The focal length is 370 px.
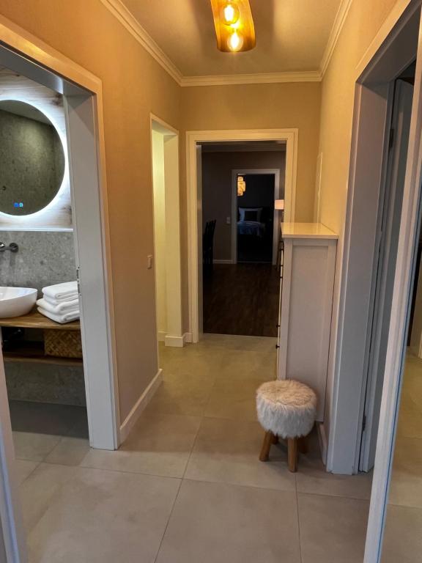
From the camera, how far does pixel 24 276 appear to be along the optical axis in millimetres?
2645

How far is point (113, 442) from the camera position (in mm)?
2234

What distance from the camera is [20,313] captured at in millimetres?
2336

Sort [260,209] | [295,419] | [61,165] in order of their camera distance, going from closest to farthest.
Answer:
[295,419] < [61,165] < [260,209]

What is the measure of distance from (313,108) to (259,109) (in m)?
0.48

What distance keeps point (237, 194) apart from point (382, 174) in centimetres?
676

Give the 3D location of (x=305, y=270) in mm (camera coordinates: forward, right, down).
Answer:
(2160, 544, -66)

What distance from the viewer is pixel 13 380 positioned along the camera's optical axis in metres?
2.78

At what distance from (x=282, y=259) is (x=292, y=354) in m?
0.58

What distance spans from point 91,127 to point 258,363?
243 cm

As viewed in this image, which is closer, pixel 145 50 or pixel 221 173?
pixel 145 50

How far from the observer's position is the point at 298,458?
2.16m

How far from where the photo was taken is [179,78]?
129 inches

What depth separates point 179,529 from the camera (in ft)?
5.57

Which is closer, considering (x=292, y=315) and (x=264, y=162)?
(x=292, y=315)

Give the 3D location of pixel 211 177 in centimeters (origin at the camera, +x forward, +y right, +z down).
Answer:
(830, 1, -230)

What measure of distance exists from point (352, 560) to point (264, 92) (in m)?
3.35

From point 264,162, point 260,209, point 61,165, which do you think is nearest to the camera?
point 61,165

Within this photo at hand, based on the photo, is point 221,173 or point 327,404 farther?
point 221,173

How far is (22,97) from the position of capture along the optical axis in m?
2.43

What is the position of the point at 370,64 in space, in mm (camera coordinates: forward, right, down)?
(1438, 612, -835)

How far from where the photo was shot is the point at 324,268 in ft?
7.02

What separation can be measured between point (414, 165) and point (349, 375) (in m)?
1.17
